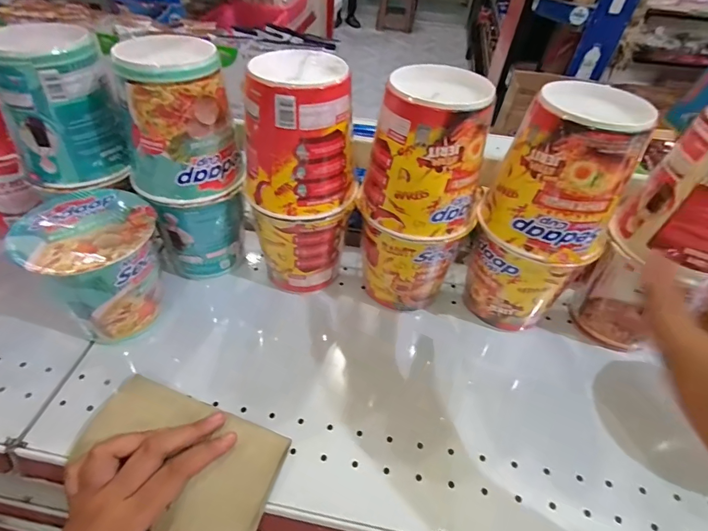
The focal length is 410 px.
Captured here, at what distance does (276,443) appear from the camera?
1.052ft

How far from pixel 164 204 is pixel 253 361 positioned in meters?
0.165

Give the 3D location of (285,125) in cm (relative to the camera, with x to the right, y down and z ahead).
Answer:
(-5.2, -10.6, 30.6)

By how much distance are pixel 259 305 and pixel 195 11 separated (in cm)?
162.9

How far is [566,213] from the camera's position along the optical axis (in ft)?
1.038

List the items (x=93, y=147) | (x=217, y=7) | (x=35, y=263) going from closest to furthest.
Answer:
(x=35, y=263), (x=93, y=147), (x=217, y=7)

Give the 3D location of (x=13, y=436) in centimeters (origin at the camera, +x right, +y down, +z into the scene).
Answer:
(-27.1, 13.6, 31.5)

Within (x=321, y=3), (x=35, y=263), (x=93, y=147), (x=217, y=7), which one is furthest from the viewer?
(x=321, y=3)

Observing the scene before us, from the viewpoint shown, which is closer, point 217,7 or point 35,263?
point 35,263

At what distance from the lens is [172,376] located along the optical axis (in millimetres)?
360

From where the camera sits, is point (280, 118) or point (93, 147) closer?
point (280, 118)

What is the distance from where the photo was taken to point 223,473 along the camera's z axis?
11.94 inches

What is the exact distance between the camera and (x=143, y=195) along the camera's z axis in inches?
14.31

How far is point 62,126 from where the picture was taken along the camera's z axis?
328mm

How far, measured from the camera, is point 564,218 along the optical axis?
0.319 metres

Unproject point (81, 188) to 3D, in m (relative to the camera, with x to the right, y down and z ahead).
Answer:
(-0.253, -0.072, 0.368)

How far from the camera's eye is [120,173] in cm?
38.1

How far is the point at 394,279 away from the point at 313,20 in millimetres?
1983

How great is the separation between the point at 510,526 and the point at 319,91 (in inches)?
13.74

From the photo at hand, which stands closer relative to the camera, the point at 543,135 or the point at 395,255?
the point at 543,135

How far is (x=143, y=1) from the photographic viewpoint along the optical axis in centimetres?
133.2

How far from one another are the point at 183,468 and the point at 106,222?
0.210 metres

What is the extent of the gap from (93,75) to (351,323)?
319 millimetres
